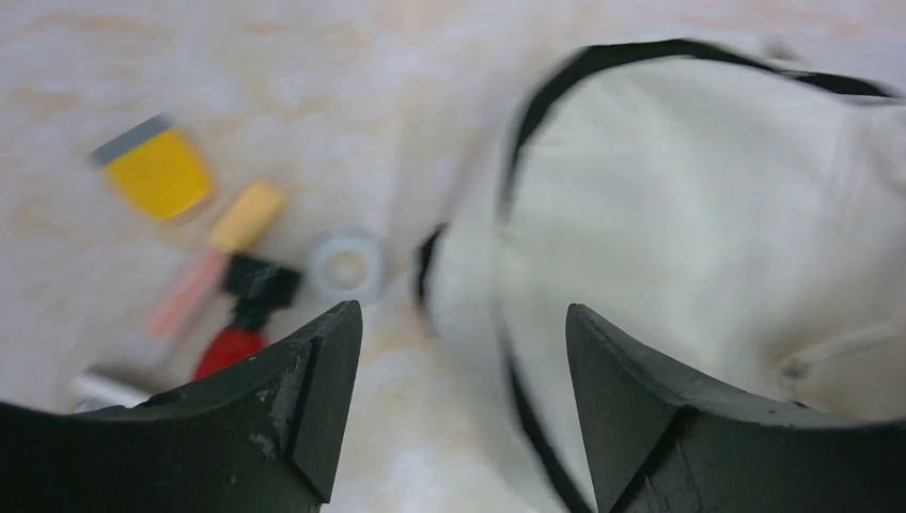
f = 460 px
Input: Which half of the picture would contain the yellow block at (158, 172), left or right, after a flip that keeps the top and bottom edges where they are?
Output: right
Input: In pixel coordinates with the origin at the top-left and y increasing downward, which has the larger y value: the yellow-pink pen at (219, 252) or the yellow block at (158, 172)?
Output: the yellow-pink pen
